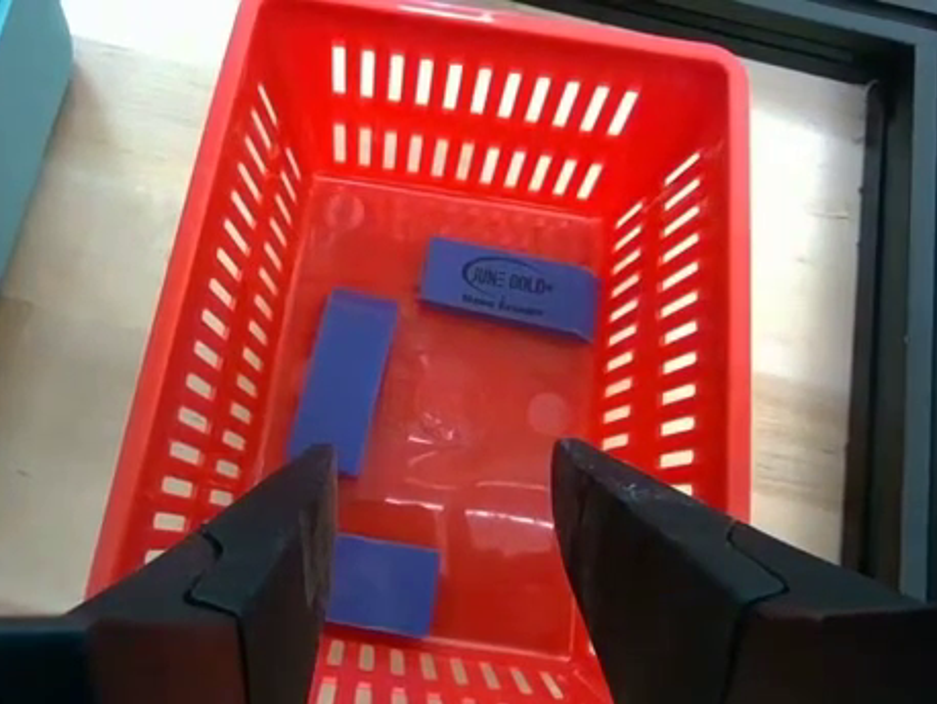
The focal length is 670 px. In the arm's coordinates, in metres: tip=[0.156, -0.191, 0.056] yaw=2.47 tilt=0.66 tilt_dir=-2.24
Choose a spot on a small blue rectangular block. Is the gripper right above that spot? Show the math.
Small blue rectangular block: at (385, 572)
Where the gripper would land: (435, 516)
Error right in the image: about -0.013 m
Error up in the image: about -0.014 m
Image right, in the arm's axes = (cos(yaw), sin(yaw)) = (cos(2.47), sin(2.47)) = (-0.783, 0.622)
Image up, in the arm's axes = (-sin(yaw), cos(yaw)) = (-0.622, -0.783)
Move = error right * image right + error up * image up = -0.013 * (-0.783, 0.622) + (-0.014) * (-0.622, -0.783) = (0.019, 0.003) m
New position = tip + move = (0.156, -0.191) + (0.019, 0.003) = (0.175, -0.188) m
Distance to move = sqrt(0.019^2 + 0.003^2) = 0.019 m
Lined up (within 0.02 m)? 0.019 < 0.02, so yes
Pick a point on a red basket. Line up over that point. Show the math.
Red basket: at (422, 121)
Where the gripper would land: (435, 516)
Error right in the image: about -0.003 m
Error up in the image: about 0.099 m
Image right, in the arm's axes = (cos(yaw), sin(yaw)) = (cos(2.47), sin(2.47)) = (-0.783, 0.622)
Image up, in the arm's axes = (-sin(yaw), cos(yaw)) = (-0.622, -0.783)
Move = error right * image right + error up * image up = -0.003 * (-0.783, 0.622) + 0.099 * (-0.622, -0.783) = (-0.059, -0.079) m
New position = tip + move = (0.156, -0.191) + (-0.059, -0.079) = (0.097, -0.270) m
Distance to move = sqrt((-0.059)^2 + (-0.079)^2) = 0.099 m
Already lined up (within 0.02 m)? 0.099 >= 0.02, so no
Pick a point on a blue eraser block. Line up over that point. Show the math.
Blue eraser block: at (534, 293)
Where the gripper would land: (435, 516)
Error right in the image: about 0.028 m
Error up in the image: about 0.059 m
Image right, in the arm's axes = (cos(yaw), sin(yaw)) = (cos(2.47), sin(2.47)) = (-0.783, 0.622)
Image up, in the arm's axes = (-sin(yaw), cos(yaw)) = (-0.622, -0.783)
Move = error right * image right + error up * image up = 0.028 * (-0.783, 0.622) + 0.059 * (-0.622, -0.783) = (-0.059, -0.029) m
New position = tip + move = (0.156, -0.191) + (-0.059, -0.029) = (0.097, -0.220) m
Distance to move = sqrt((-0.059)^2 + (-0.029)^2) = 0.066 m
Already lined up (within 0.02 m)? 0.066 >= 0.02, so no
